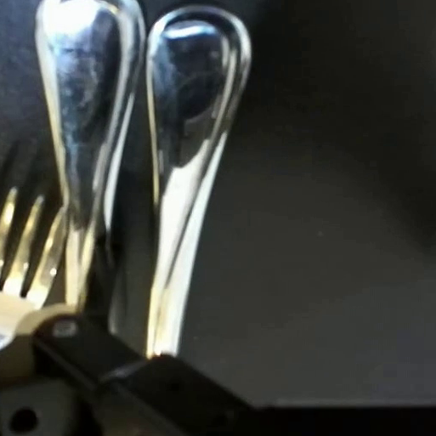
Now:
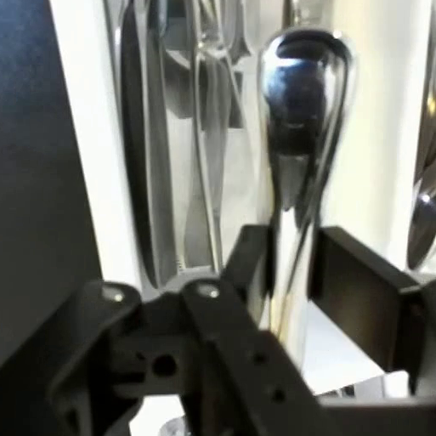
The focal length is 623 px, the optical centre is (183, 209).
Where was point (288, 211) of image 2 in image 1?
moved
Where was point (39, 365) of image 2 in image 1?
on the gripper
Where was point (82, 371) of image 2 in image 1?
on the gripper
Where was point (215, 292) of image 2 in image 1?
on the gripper
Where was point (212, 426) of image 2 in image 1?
on the gripper
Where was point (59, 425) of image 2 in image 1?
on the gripper
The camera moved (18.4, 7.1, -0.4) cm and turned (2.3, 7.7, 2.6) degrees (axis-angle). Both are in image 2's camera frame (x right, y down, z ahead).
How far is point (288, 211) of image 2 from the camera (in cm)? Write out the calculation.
Match in image 1: it moved, so can't triangulate
Estimated depth ≈ 16.0 cm
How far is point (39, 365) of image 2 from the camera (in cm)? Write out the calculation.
Match in image 1: it moves with the camera, so can't triangulate
Estimated depth ≈ 10.2 cm
